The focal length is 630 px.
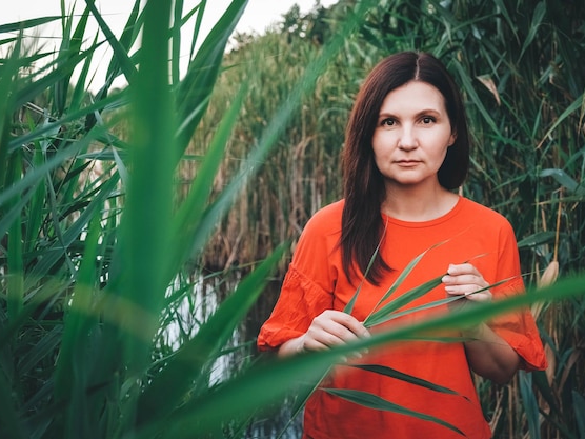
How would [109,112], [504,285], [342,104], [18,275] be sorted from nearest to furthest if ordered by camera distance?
[18,275] < [109,112] < [504,285] < [342,104]

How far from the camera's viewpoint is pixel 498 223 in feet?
3.32

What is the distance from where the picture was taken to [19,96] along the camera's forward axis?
15.4 inches

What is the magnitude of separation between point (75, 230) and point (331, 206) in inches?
22.0

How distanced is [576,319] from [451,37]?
2.60 ft

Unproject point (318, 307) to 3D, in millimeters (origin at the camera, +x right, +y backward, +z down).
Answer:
(40, -968, 136)

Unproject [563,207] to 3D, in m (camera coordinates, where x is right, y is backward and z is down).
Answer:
(0.62, -1.45, -0.03)

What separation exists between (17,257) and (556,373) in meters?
1.44

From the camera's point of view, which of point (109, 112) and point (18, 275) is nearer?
point (18, 275)

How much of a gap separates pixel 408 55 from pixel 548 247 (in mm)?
725

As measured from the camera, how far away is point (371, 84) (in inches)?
39.0

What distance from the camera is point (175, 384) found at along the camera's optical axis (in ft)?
0.79

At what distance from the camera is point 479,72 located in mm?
1733

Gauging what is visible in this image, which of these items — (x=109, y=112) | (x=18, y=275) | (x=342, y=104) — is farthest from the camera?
(x=342, y=104)

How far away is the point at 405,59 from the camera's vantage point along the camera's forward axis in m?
0.99

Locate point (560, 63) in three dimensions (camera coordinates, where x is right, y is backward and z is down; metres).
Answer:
(0.63, -1.49, -0.37)

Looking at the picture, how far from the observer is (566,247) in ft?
4.80

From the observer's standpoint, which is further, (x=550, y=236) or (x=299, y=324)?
(x=550, y=236)

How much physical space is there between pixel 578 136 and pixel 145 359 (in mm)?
1408

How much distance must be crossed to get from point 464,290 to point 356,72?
2.40 meters

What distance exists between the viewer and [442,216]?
1.02 metres

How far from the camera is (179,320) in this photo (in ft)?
3.42
